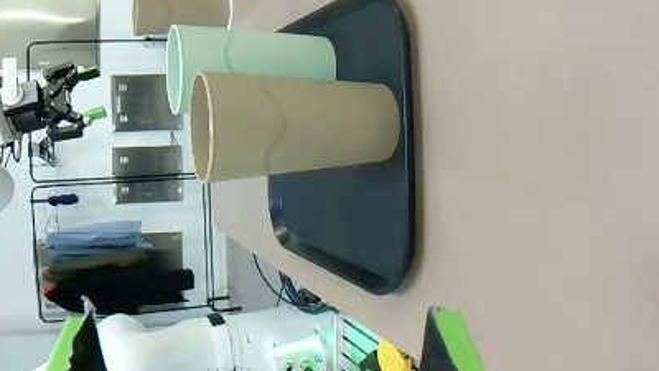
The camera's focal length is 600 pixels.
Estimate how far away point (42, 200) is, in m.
4.019
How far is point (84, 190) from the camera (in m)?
4.114
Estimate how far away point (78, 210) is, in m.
4.097
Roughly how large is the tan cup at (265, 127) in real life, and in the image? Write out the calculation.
Actual span ≈ 17.0 cm
Endpoints: (191, 127), (399, 127)
Apparent span = 399 − 191 = 208 px
